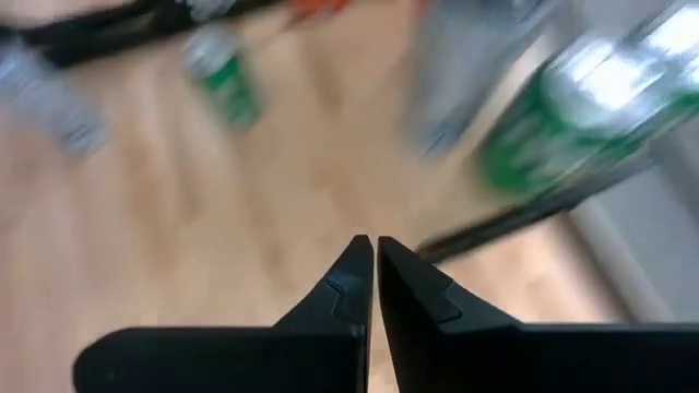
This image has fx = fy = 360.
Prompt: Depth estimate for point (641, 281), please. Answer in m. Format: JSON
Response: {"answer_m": 0.409}

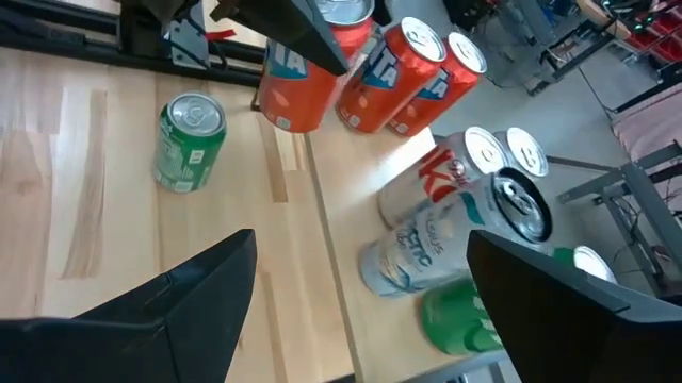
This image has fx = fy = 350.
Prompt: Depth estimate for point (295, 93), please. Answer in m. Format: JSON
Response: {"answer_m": 0.255}

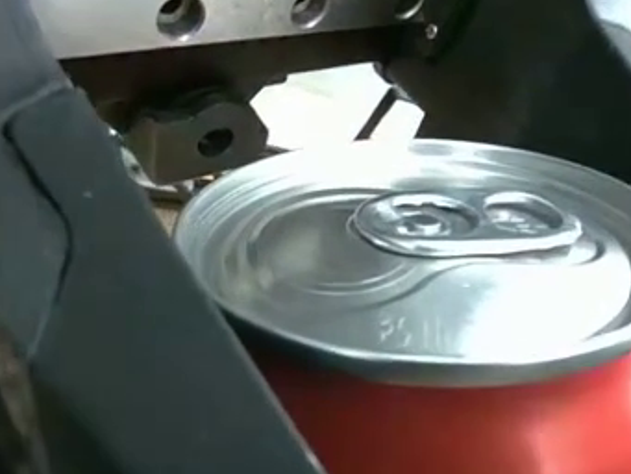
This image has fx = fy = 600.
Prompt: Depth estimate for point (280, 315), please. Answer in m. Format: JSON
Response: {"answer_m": 0.063}

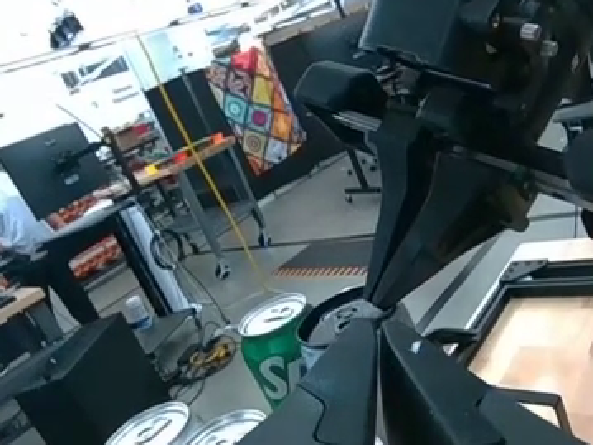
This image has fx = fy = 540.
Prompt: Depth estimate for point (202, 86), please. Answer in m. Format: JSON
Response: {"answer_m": 5.038}

